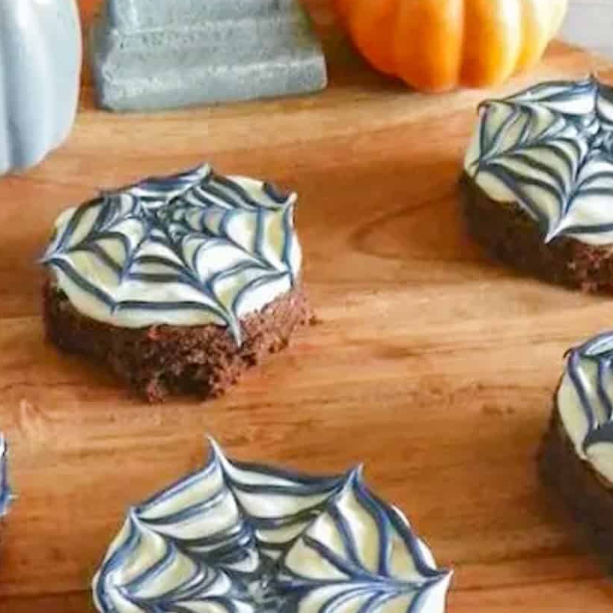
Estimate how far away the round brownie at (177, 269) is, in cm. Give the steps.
Endpoints: (42, 308), (308, 308)
True size: about 6.8 cm
Apparent size = 308 - 42 = 266 px
Focal length: about 1150 px
Depth = focal length * true size / apparent size = 1150 * 6.8 / 266 = 29.4 cm
